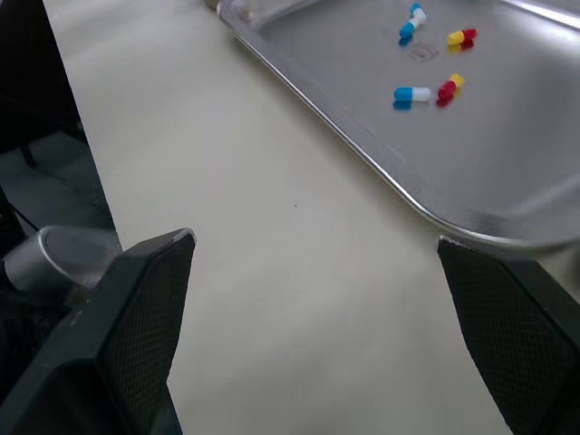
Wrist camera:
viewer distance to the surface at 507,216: 157 mm
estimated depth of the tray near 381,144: 173 mm
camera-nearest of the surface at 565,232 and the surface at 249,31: The surface at 565,232
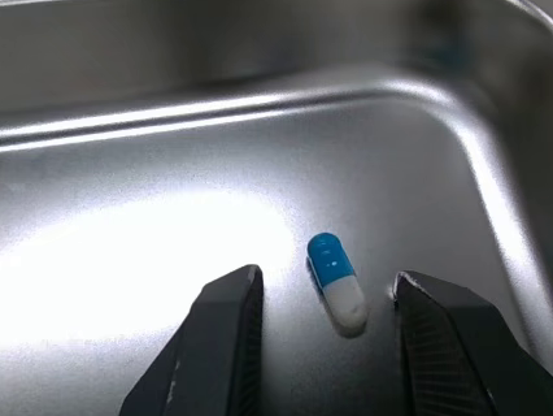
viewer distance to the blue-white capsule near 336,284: 98 mm
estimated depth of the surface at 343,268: 99 mm
